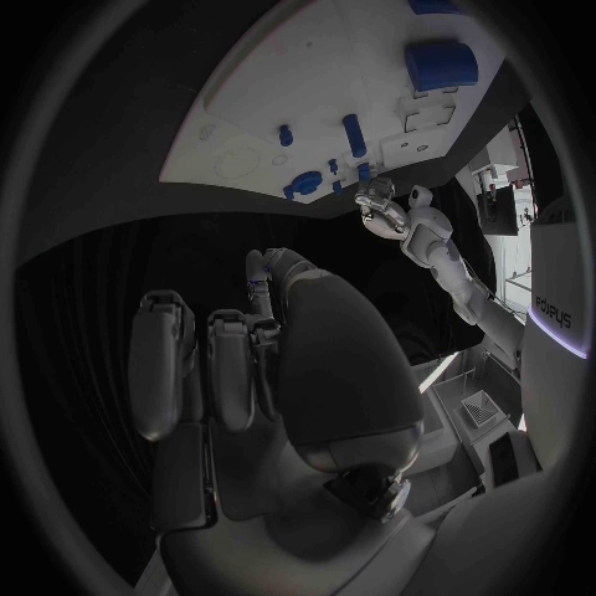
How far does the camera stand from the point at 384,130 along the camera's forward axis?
0.566 ft

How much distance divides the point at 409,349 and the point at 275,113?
56.11 inches

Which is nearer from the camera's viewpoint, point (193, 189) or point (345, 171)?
point (193, 189)

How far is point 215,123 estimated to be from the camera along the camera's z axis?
0.115m

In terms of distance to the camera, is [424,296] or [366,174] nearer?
[366,174]

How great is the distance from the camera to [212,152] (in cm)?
15.1

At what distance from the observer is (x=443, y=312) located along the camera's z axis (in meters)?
0.958

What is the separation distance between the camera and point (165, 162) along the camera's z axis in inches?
5.20

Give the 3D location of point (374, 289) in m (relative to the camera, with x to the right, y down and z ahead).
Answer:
(0.538, -0.039, 1.042)

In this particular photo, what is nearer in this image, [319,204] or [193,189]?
[193,189]

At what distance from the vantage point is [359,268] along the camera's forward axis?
3.350 feet

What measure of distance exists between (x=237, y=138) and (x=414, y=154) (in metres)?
0.322

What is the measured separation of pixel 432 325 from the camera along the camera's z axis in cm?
100.6

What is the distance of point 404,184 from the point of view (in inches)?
17.64

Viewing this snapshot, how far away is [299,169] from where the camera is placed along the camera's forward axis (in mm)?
254

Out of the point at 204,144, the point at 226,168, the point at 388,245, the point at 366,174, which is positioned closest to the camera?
the point at 204,144

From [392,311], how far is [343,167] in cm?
102.4

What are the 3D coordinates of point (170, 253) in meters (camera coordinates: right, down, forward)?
(-0.553, -0.155, 0.613)

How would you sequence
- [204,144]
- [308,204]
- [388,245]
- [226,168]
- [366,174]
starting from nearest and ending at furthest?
[204,144], [226,168], [366,174], [308,204], [388,245]

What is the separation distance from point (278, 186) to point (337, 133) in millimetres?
161

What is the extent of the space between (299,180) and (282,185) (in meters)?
0.038

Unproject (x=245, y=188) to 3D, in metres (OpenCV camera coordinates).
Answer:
(-0.086, -0.154, 0.261)

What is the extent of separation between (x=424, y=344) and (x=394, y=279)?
0.531 metres
